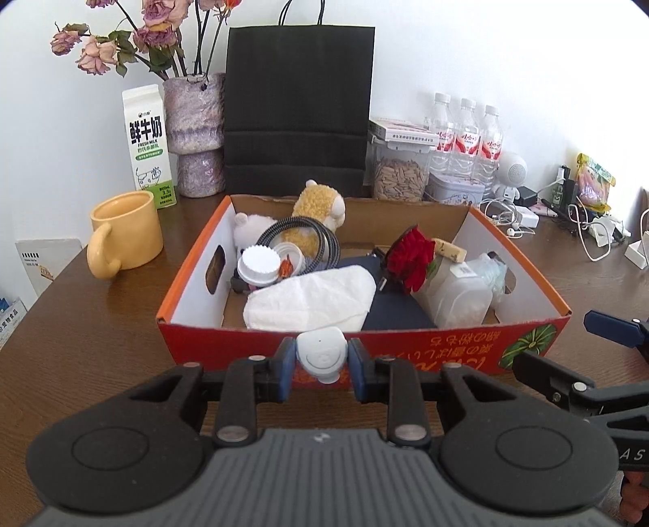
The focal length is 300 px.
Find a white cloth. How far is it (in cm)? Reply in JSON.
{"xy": [332, 297], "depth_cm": 25.2}
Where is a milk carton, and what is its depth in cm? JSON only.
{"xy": [142, 103], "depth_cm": 39.2}
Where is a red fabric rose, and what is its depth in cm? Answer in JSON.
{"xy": [411, 255], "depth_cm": 24.6}
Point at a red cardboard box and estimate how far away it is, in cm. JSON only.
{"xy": [199, 315], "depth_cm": 23.0}
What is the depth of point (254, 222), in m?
0.332
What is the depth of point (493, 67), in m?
0.481
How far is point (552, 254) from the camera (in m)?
0.438
